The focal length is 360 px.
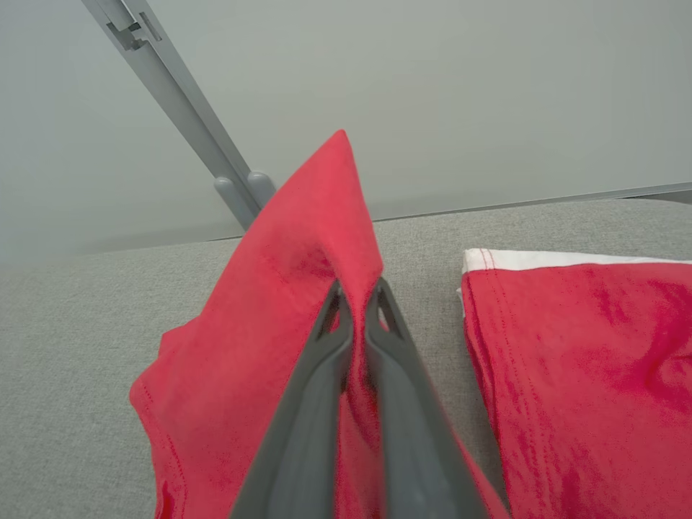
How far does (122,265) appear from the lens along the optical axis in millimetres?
377

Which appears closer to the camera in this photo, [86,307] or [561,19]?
[86,307]

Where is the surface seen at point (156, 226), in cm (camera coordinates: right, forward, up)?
(-41.0, 76.4, 7.0)

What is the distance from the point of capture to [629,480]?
0.140 metres

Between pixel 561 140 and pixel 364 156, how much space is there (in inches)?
11.72

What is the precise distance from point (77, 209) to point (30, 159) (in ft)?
0.429

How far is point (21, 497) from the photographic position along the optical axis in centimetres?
22.9

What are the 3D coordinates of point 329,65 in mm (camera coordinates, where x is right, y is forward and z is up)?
(-21, 465, 255)

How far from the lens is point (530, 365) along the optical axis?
0.575 feet

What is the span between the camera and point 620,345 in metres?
0.175

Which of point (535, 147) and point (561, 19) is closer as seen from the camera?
point (561, 19)

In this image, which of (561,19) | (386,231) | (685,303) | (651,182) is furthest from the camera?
(651,182)

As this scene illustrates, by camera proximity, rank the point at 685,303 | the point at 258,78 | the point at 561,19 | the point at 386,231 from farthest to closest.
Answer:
the point at 258,78 > the point at 561,19 > the point at 386,231 > the point at 685,303

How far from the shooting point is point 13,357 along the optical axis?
31.4 centimetres

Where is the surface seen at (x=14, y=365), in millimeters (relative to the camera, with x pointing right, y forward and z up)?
(-297, 307, -95)

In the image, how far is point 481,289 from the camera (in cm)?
21.6

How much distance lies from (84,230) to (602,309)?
3.097 ft

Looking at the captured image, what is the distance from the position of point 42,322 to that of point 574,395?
0.438m

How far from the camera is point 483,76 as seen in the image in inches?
18.23

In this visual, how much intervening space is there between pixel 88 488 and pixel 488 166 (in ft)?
2.006

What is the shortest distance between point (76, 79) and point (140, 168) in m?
0.166

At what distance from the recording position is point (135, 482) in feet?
0.718

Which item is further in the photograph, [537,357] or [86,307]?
[86,307]
